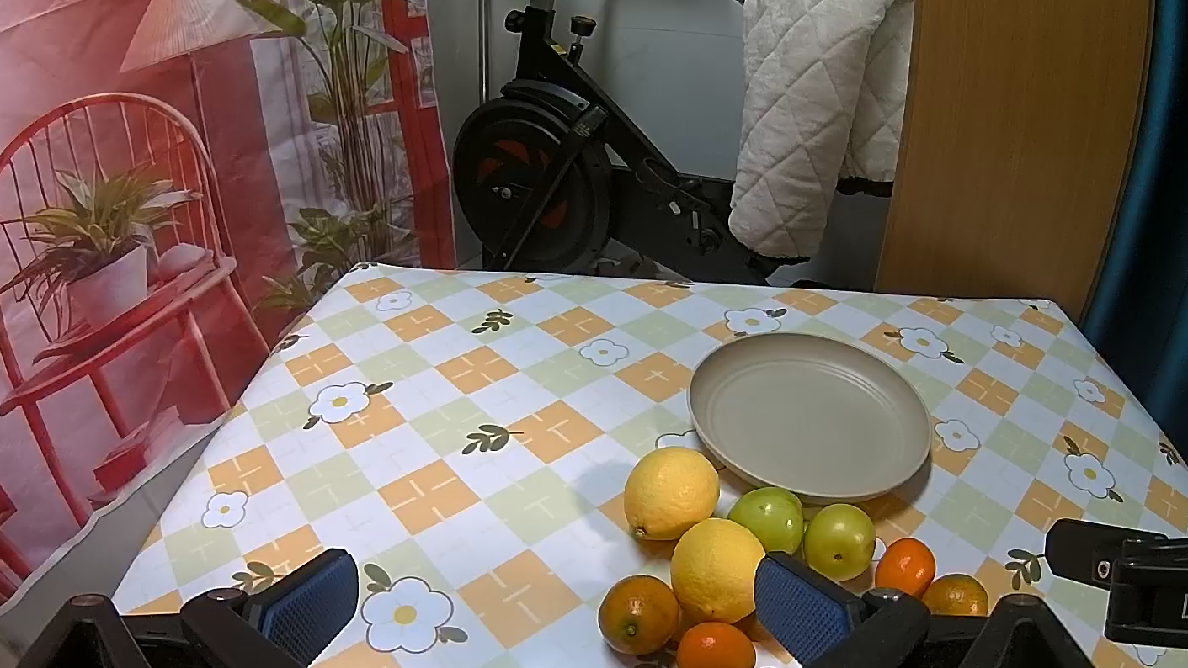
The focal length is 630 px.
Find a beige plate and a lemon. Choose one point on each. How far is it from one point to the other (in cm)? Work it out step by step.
Beige plate: pixel (812, 417), depth ≈ 47.1 cm
Lemon: pixel (673, 485), depth ≈ 36.9 cm
Offset in the image plane ≈ 14.0 cm
Depth offset = 47.1 − 36.9 = 10.2 cm
Total distance = √(offset in the image plane² + depth offset²) = √(14.0² + 10.2²) = 17.3 cm
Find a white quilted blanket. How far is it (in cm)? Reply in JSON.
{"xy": [827, 29], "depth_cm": 73.6}
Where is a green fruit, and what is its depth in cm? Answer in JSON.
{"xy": [770, 512], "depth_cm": 35.9}
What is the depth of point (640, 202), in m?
1.325
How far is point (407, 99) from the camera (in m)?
1.081
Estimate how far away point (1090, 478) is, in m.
0.389
